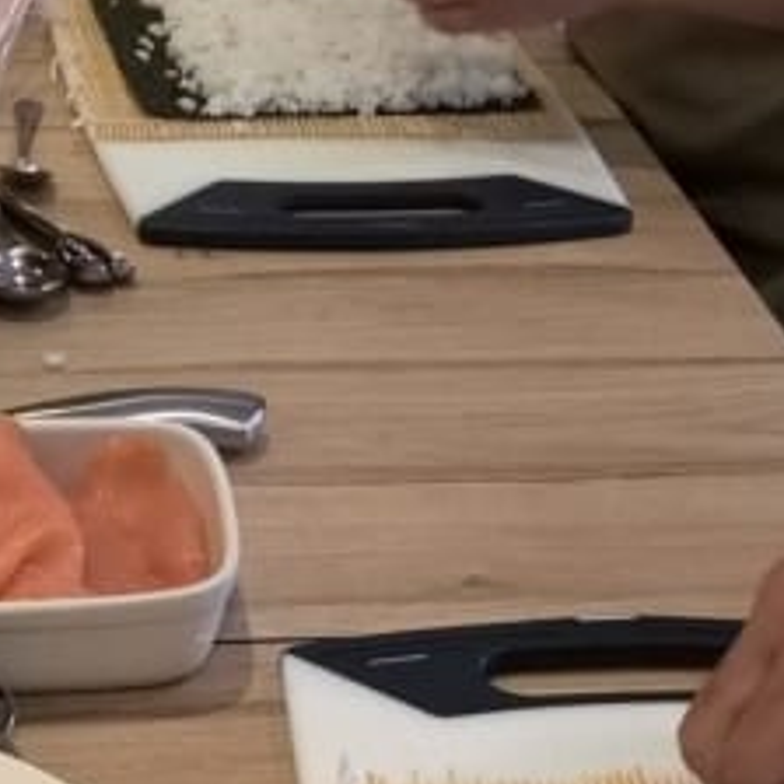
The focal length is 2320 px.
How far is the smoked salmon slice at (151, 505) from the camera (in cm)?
117.5
